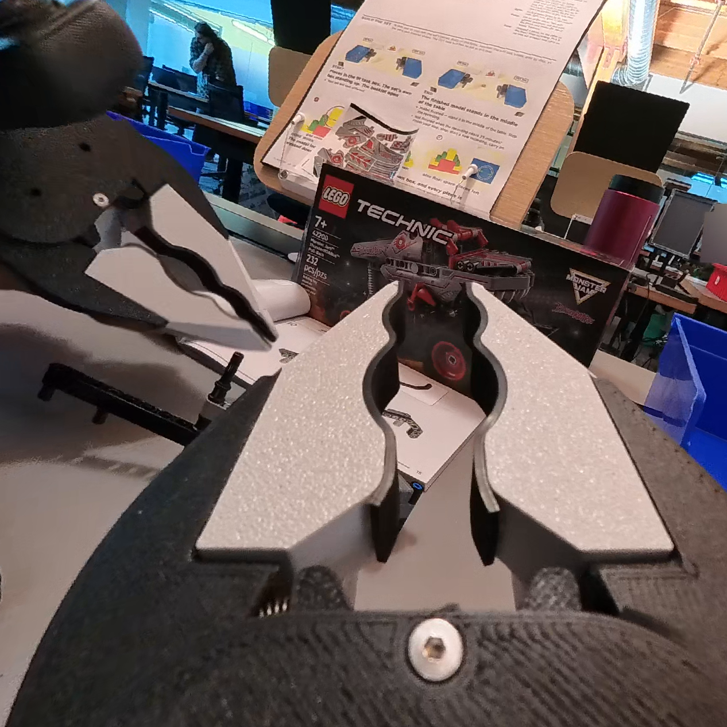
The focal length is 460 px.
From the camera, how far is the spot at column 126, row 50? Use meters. Approx. 0.158 meters
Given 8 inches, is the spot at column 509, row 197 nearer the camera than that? No
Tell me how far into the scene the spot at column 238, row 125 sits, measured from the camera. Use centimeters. Approx. 227.7 centimeters
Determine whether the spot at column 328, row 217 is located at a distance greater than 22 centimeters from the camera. Yes
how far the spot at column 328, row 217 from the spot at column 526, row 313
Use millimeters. Approx. 189 millimeters
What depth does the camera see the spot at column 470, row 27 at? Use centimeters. Approx. 50.6 centimeters
